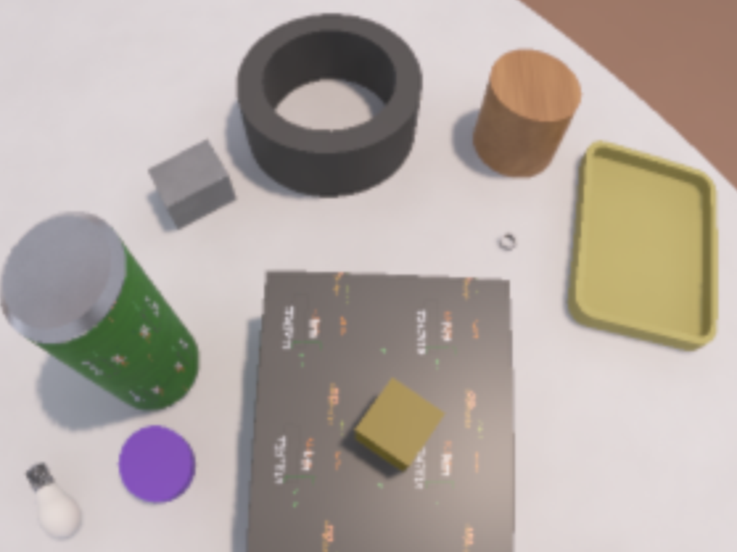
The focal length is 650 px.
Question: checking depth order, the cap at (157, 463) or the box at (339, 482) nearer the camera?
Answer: the box

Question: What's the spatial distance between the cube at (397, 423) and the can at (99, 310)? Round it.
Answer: around 5in

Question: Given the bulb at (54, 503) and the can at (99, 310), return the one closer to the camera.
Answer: the can

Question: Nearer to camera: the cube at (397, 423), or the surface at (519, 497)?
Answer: the cube at (397, 423)

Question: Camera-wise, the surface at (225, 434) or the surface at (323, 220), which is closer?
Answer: the surface at (225, 434)

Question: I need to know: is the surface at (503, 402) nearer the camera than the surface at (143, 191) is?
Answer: yep

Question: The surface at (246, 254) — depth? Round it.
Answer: around 15in

